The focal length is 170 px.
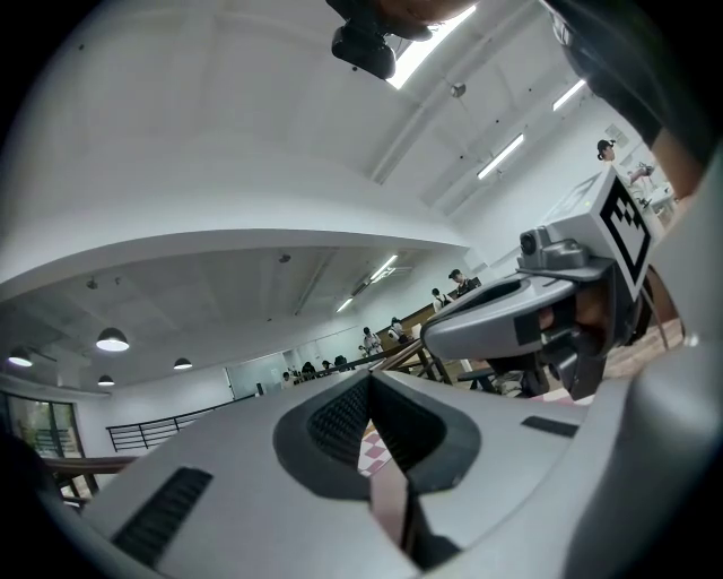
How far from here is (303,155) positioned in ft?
6.526

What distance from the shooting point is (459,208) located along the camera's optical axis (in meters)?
4.193

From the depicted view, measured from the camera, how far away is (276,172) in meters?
1.736

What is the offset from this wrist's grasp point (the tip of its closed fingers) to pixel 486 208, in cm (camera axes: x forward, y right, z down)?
(356.1, 309.3, -213.5)

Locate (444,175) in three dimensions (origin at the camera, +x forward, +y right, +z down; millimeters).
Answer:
(3415, 1846, -2671)

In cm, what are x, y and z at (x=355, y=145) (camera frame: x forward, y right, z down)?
(218.6, -16.4, -221.1)

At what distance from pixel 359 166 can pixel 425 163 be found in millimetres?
1453

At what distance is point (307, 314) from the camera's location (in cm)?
616.9

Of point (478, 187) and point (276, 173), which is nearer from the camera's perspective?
point (276, 173)

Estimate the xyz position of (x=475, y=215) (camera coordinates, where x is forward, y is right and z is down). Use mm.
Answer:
(3923, 2894, -1963)

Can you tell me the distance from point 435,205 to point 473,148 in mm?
1723

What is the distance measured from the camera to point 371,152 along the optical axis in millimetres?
2395

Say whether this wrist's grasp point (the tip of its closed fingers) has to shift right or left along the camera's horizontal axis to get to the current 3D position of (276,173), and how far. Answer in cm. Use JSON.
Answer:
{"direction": "left", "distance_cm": 110.5}

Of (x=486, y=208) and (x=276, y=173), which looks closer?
(x=276, y=173)

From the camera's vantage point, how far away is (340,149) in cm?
216.0

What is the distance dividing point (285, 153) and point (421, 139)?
232.7 centimetres

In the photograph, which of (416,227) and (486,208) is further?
(486,208)

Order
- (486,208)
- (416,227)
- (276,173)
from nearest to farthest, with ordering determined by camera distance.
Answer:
(276,173) < (416,227) < (486,208)

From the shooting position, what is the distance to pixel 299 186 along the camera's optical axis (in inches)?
73.71

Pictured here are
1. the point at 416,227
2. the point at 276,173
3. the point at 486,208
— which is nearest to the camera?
the point at 276,173

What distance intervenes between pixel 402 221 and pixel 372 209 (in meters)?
0.662

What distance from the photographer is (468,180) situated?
141.37 inches

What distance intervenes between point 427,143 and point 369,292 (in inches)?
204.99

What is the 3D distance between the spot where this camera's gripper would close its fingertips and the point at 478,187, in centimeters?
523.1

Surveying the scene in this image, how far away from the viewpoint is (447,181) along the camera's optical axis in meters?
3.593

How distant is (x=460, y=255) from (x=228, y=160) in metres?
5.307
